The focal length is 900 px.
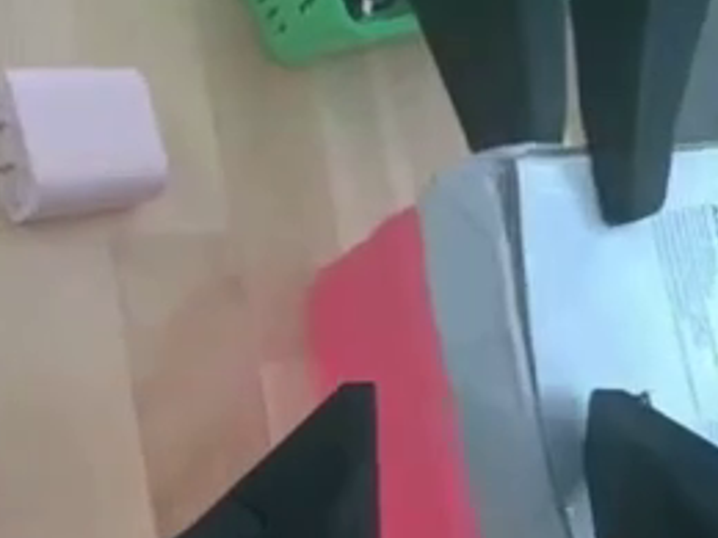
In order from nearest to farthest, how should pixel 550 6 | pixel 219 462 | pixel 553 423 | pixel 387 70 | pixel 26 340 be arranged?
pixel 553 423 < pixel 550 6 < pixel 26 340 < pixel 219 462 < pixel 387 70

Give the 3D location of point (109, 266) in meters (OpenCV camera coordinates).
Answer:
(-0.079, -0.001, 0.290)

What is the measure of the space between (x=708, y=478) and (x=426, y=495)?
207 mm

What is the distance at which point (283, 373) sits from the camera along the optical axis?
321 millimetres

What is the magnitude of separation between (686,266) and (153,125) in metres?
0.20

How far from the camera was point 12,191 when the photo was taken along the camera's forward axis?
0.878ft

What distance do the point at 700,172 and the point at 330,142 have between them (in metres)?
0.23

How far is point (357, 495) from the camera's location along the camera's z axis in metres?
0.08

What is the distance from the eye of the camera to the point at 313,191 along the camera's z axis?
1.151 ft

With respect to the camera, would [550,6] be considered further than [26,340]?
No

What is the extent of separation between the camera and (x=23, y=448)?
26.0 cm

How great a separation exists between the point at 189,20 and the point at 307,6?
0.05 metres

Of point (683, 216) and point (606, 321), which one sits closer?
point (606, 321)

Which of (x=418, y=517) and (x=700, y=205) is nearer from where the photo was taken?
(x=700, y=205)

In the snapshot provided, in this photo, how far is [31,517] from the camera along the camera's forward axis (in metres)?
0.26

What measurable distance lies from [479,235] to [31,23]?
0.24 metres

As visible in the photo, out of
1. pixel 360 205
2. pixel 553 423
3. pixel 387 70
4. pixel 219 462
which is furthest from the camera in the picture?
pixel 387 70

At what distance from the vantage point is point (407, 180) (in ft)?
1.26

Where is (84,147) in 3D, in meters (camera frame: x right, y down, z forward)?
(-0.080, -0.035, 0.267)

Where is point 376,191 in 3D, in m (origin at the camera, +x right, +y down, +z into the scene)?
(0.008, -0.032, 0.372)

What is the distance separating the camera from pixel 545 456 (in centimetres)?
10.0

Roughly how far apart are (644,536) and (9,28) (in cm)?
26.9

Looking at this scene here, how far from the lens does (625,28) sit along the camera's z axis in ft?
0.36
